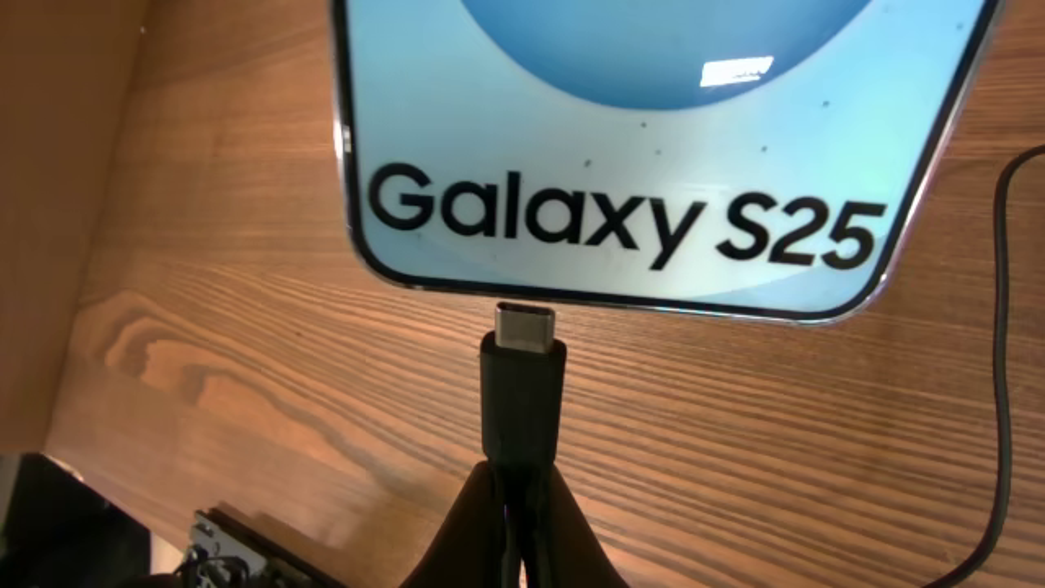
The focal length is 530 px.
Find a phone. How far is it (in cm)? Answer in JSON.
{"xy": [662, 155], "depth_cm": 6.2}
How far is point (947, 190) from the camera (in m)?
0.265
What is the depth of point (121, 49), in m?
0.730
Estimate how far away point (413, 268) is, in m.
0.071
